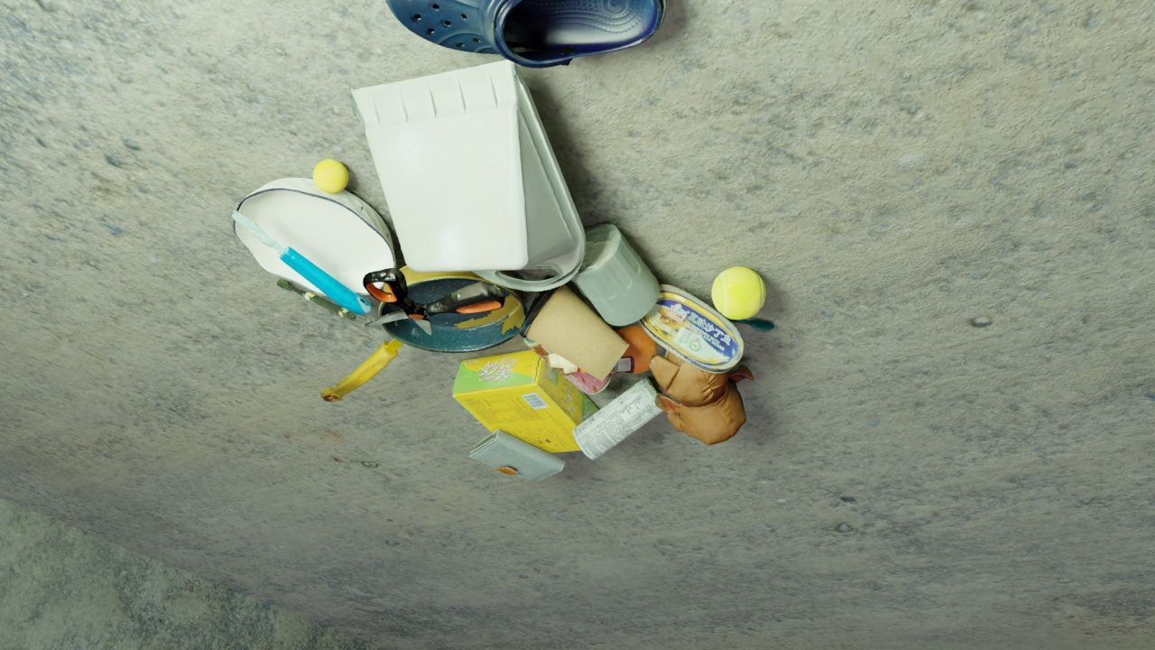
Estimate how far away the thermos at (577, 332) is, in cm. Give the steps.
Edges: (540, 308), (617, 363)
Real span parallel to the image plane ≈ 12.2 cm
Span in the image = √((617 − 540)² + (363 − 308)²) = 95 px
Focal length ≈ 830 px
Depth = focal length × real span / span in the image = 830 × 12.2 / 95 = 106.6 cm
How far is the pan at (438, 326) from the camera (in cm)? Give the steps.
Edges: (321, 391), (522, 322)
Real span parallel to the image plane ≈ 29.6 cm
Span in the image = √((522 − 321)² + (391 − 322)²) = 213 px
Depth = focal length × real span / span in the image = 830 × 29.6 / 213 = 115.3 cm
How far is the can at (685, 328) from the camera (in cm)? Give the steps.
Edges: (651, 308), (739, 362)
Real span parallel to the image plane ≈ 13.1 cm
Span in the image = √((739 − 651)² + (362 − 308)²) = 103 px
Depth = focal length × real span / span in the image = 830 × 13.1 / 103 = 105.6 cm
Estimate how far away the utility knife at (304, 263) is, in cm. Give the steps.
Edges: (232, 218), (367, 313)
Real span parallel to the image plane ≈ 21.3 cm
Span in the image = √((367 − 232)² + (313 − 218)²) = 165 px
Depth = focal length × real span / span in the image = 830 × 21.3 / 165 = 107.1 cm
